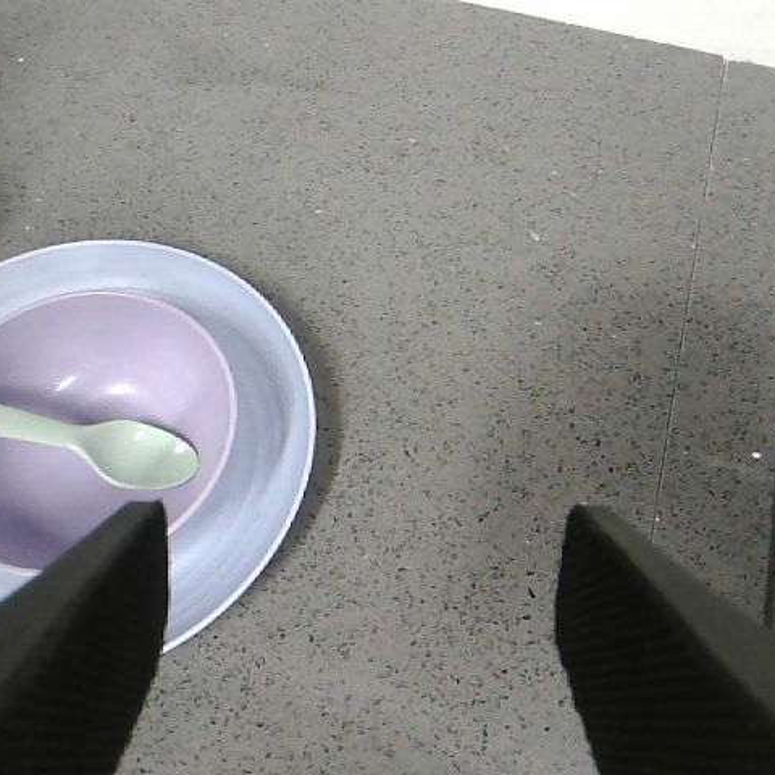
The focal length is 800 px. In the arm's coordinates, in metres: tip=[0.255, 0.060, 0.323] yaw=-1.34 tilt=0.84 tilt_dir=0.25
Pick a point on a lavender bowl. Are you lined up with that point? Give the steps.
Lavender bowl: at (96, 356)
Where the gripper would land if it went straight down: (368, 692)
Gap right in the picture ≈ -0.136 m
Gap up in the picture ≈ 0.154 m
Picture right, in the arm's axes = (cos(yaw), sin(yaw)) = (cos(-1.34), sin(-1.34)) = (0.229, -0.973)
Picture up, in the arm's axes = (-sin(yaw), cos(yaw)) = (0.973, 0.229)
Move = gap right × picture right + gap up × picture up = -0.136 × (0.229, -0.973) + 0.154 × (0.973, 0.229) = (0.119, 0.168) m
New position = tip + move = (0.255, 0.060) + (0.119, 0.168) = (0.374, 0.228) m
Distance to move = √(0.119² + 0.168²) = 0.206 m
Lined up (within 0.02 m)? 0.206 ≥ 0.02, so no
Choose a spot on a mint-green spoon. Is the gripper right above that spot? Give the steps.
Mint-green spoon: at (138, 456)
Where the gripper would land if it went straight down: (368, 692)
Gap right in the picture ≈ -0.109 m
Gap up in the picture ≈ 0.102 m
Picture right, in the arm's axes = (cos(yaw), sin(yaw)) = (cos(-1.34), sin(-1.34)) = (0.229, -0.973)
Picture up, in the arm's axes = (-sin(yaw), cos(yaw)) = (0.973, 0.229)
Move = gap right × picture right + gap up × picture up = -0.109 × (0.229, -0.973) + 0.102 × (0.973, 0.229) = (0.074, 0.129) m
New position = tip + move = (0.255, 0.060) + (0.074, 0.129) = (0.329, 0.189) m
Distance to move = √(0.074² + 0.129²) = 0.149 m
Lined up (within 0.02 m)? 0.149 ≥ 0.02, so no
